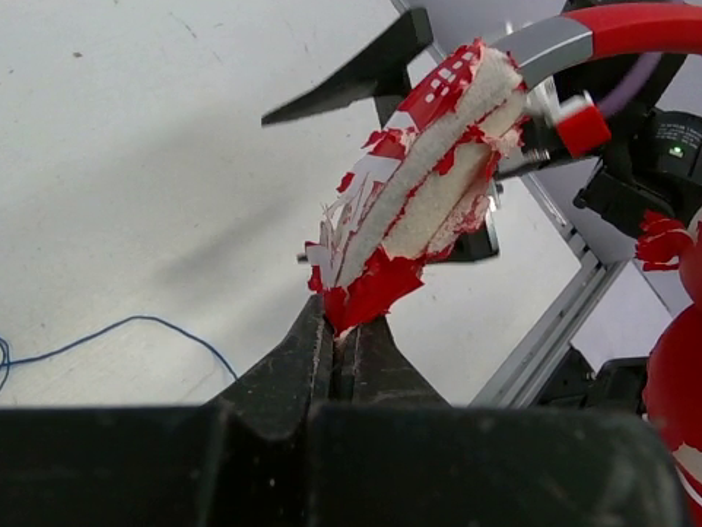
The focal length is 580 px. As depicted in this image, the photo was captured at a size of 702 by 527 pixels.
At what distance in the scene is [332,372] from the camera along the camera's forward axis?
118mm

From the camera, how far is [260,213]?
538mm

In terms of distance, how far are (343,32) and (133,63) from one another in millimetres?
251

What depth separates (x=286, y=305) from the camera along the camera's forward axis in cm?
52.3

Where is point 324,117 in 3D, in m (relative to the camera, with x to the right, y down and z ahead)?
(-0.028, -0.156, 0.608)

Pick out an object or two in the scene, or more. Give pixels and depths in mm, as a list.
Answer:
- aluminium rail (556,320): 685 mm

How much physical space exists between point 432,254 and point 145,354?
0.386m

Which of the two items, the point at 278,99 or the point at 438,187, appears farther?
the point at 278,99

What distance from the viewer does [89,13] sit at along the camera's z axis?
0.515 meters

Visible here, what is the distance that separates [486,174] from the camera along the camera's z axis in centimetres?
11.3

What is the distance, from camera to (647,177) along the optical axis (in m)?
0.323

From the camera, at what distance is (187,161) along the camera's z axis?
52.0 cm

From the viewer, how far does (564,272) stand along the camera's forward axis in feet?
2.349

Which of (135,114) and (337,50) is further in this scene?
(337,50)

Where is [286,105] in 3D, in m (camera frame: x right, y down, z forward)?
(-0.039, -0.096, 0.349)

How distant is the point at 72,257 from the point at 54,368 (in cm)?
8.5

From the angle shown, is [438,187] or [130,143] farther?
[130,143]

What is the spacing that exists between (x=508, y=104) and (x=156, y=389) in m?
0.408
